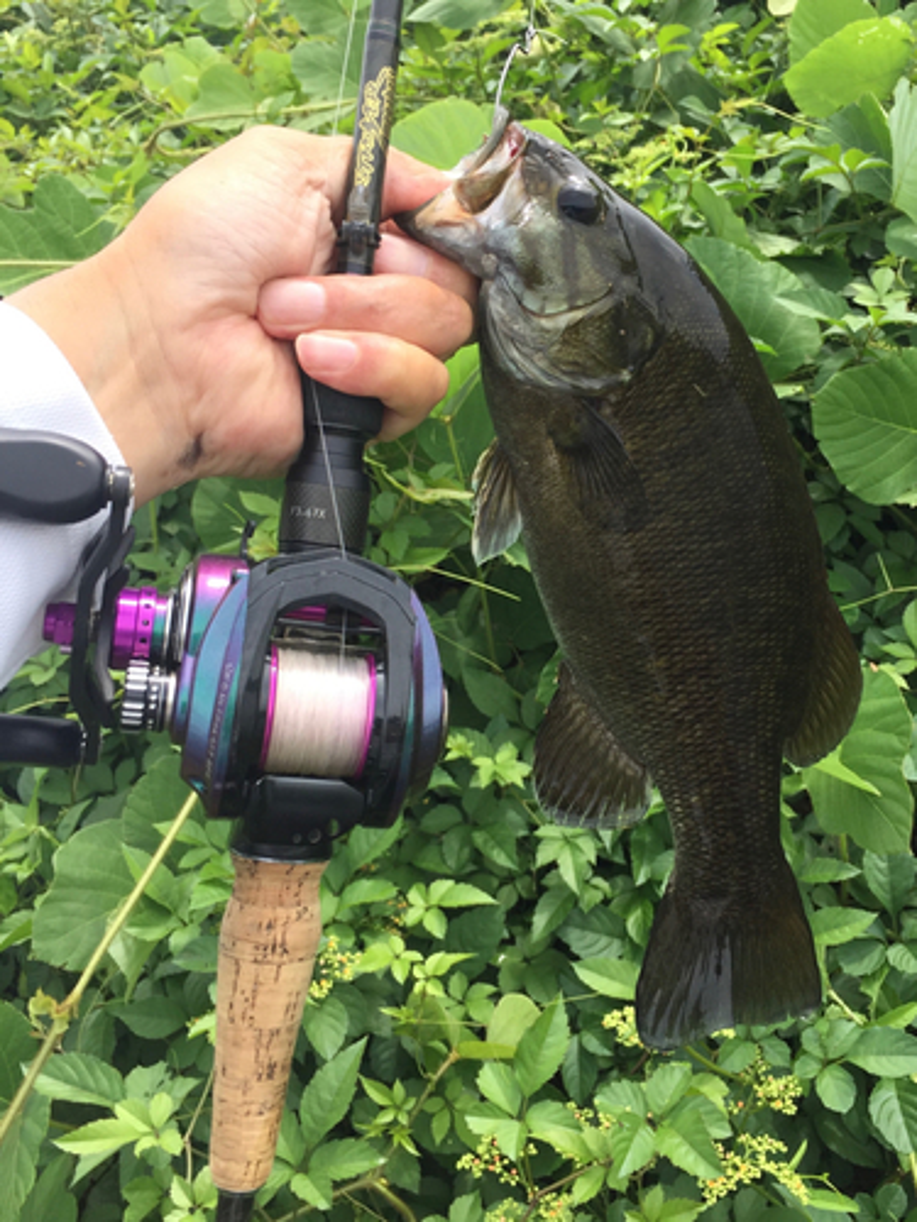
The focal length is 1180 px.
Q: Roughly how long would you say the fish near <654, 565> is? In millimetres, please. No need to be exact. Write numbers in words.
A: Three hundred forty-eight millimetres
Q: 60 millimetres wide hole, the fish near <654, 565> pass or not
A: No
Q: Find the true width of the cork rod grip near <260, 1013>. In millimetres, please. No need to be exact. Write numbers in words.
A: Thirty-one millimetres
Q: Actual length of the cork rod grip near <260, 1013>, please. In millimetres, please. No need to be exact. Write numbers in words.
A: One hundred twenty-four millimetres
